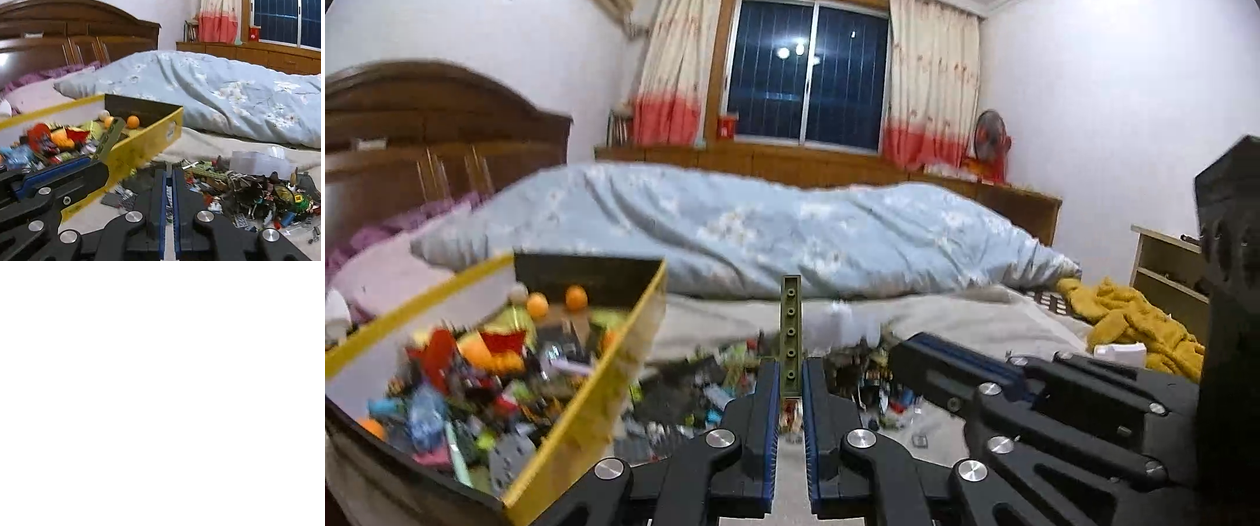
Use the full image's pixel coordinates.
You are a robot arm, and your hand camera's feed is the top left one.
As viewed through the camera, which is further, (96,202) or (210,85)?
(210,85)

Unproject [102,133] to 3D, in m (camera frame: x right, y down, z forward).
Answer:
(-0.161, 0.011, 0.574)

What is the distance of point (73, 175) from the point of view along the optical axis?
0.114 metres

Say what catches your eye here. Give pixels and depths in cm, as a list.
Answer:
- blue quilt (266, 102): 65.4 cm

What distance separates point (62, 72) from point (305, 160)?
1.233m

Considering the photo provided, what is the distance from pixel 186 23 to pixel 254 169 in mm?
2763

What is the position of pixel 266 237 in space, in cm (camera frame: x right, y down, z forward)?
(3.9, 4.0, 6.4)

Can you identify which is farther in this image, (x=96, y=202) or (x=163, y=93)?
(x=163, y=93)

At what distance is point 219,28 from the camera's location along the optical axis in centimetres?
231.8

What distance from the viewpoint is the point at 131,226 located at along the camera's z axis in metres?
0.075

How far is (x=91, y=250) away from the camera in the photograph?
65 millimetres

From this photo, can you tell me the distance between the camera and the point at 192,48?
2542 mm

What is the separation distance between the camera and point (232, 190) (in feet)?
1.058

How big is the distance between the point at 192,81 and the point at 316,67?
1888 mm

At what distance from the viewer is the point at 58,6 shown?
1.103m

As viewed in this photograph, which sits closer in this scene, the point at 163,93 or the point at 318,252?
the point at 318,252

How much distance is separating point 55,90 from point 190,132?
69.6cm

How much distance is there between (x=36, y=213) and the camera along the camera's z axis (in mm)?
80
